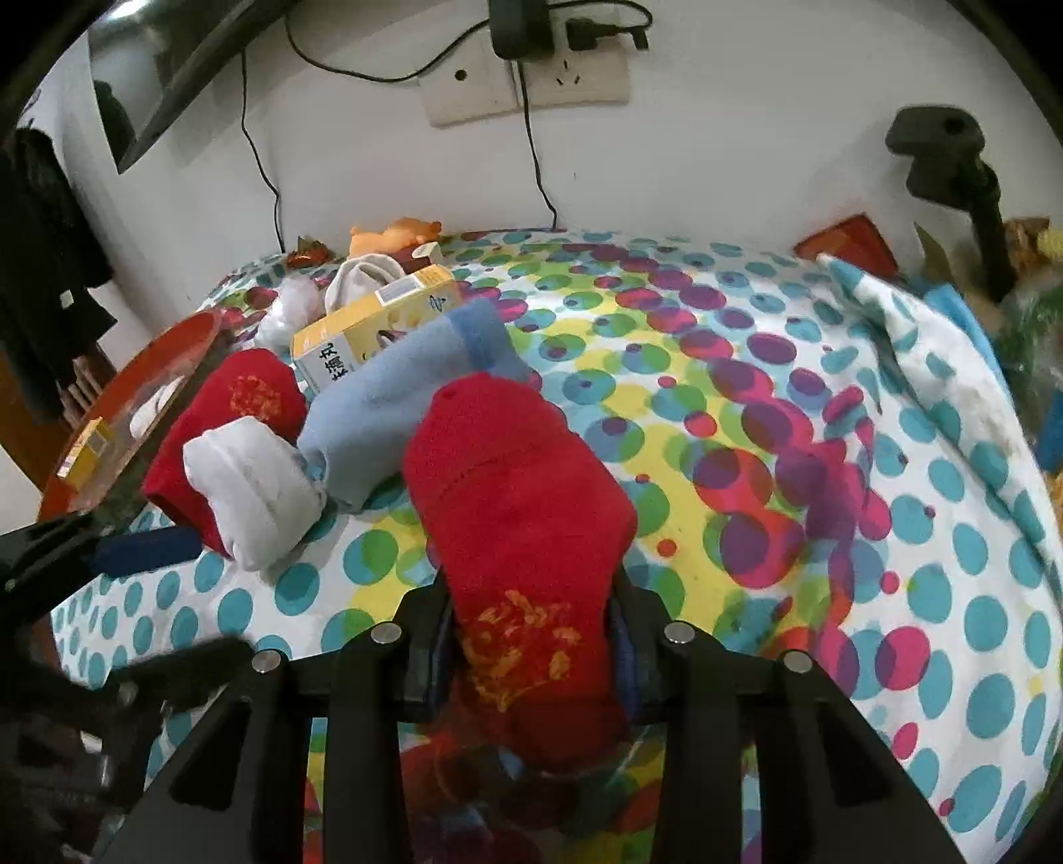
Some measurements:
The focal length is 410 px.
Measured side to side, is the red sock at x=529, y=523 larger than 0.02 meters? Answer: Yes.
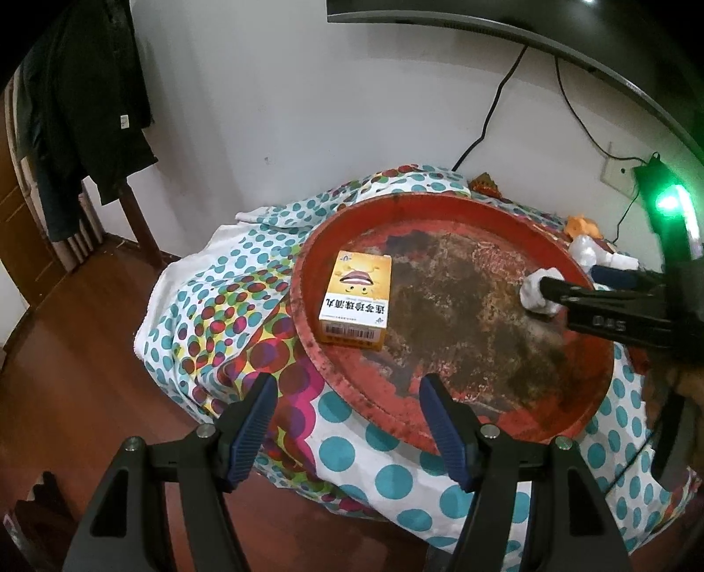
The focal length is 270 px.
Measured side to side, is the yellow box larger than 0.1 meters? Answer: No.
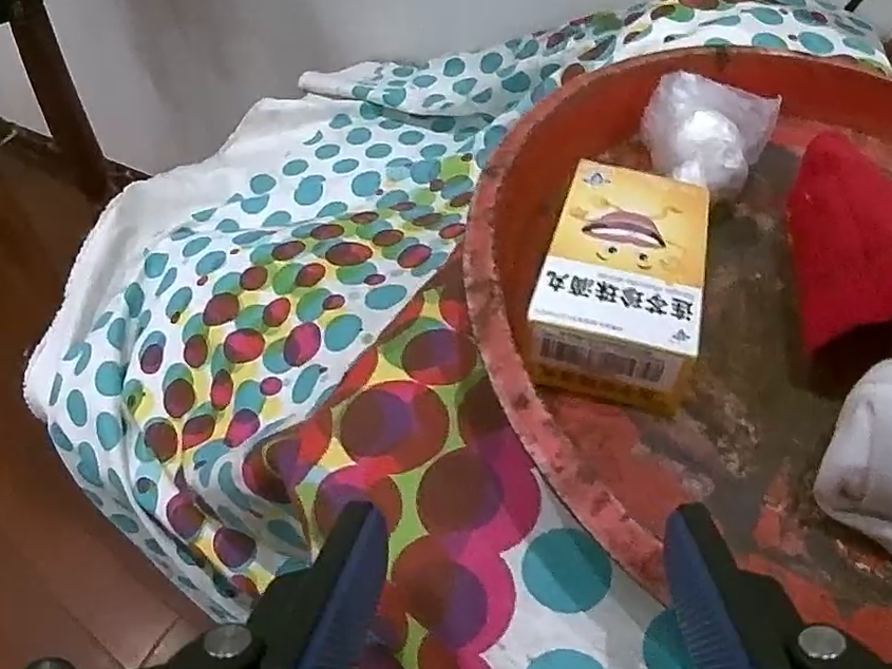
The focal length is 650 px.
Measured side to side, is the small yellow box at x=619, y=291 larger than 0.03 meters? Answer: Yes.
